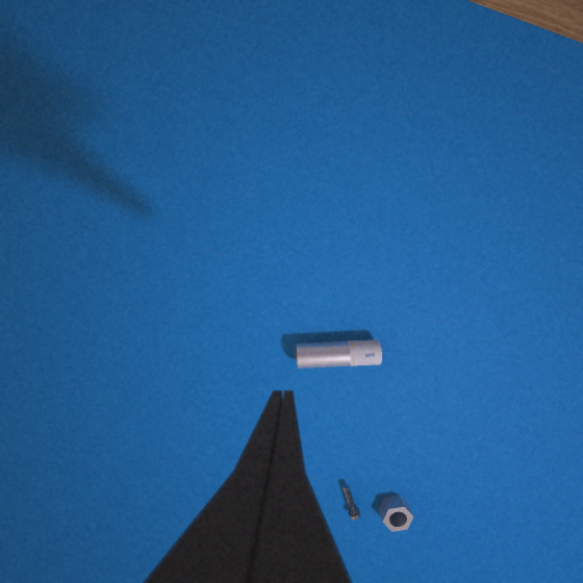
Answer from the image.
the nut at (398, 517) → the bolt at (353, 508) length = 0.047 m
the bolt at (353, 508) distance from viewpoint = 0.287 m
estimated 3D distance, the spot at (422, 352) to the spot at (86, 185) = 0.314 m
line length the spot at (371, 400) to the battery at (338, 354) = 0.066 m
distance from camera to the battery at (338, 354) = 0.246 m
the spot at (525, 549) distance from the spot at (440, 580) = 0.091 m
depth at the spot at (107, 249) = 0.251 m
